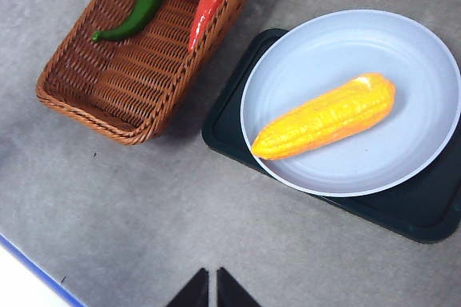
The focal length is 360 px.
(1) Does the width of the corn exceed 4 inches? True or false?
Solution: False.
(2) Before I go further, how long is the corn? Answer in inches.
Solution: 5
